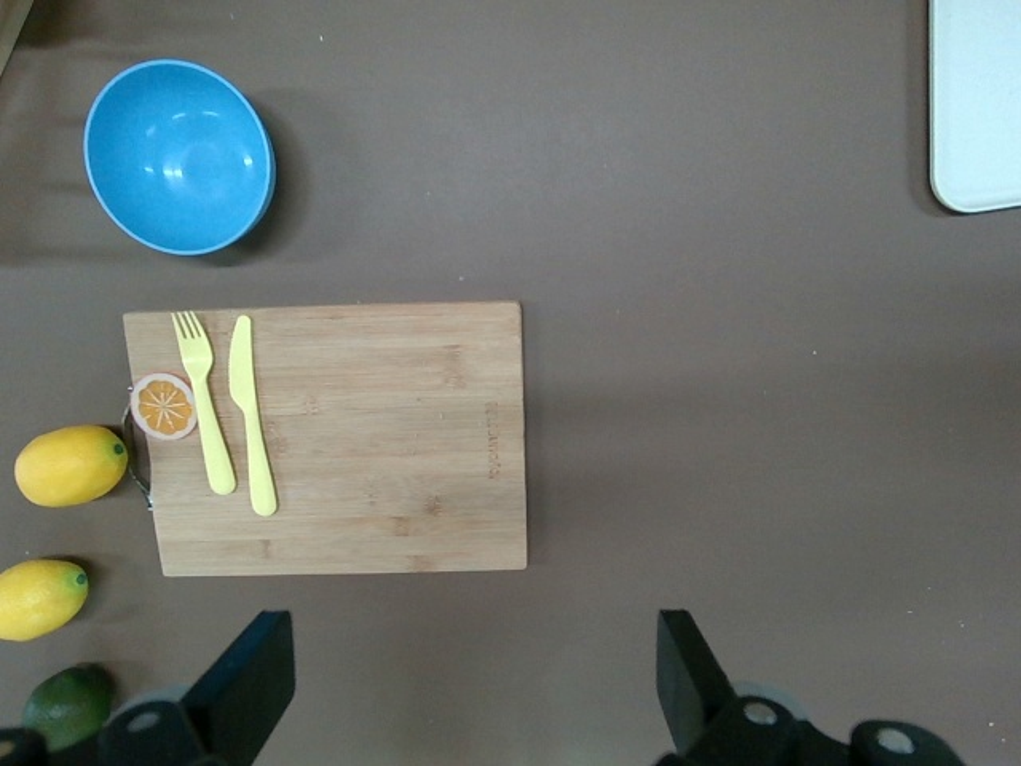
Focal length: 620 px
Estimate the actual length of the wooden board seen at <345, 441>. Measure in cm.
35.1 centimeters
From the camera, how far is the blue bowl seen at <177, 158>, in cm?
48.6 centimeters
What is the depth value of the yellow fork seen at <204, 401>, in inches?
20.5 inches
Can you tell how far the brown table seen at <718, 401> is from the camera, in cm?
54.0 centimeters
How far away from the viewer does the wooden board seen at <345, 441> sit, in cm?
53.3 centimeters
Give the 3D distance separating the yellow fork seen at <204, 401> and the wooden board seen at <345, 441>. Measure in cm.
12.1 centimeters
